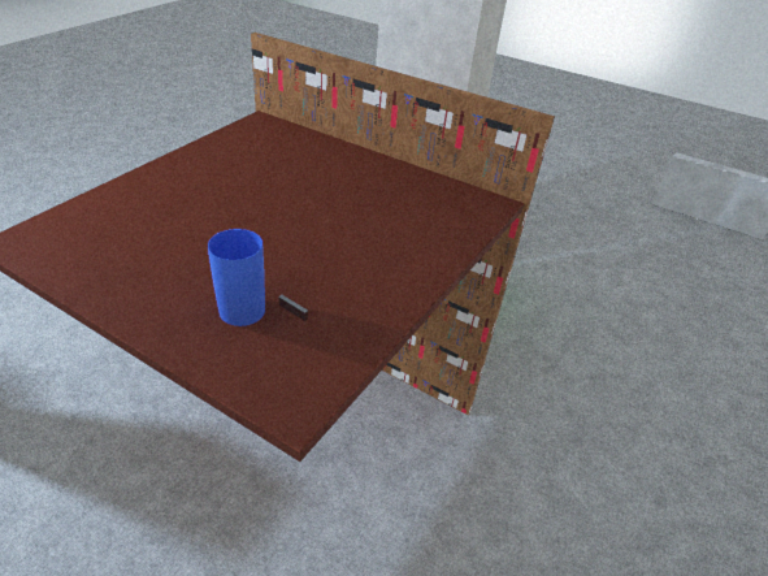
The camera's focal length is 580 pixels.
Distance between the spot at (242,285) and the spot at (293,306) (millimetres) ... 127
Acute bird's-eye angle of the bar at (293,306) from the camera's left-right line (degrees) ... 37
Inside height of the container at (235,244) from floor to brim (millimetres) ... 158
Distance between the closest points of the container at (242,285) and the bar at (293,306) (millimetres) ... 28
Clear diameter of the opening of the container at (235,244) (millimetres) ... 95
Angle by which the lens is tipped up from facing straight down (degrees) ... 51
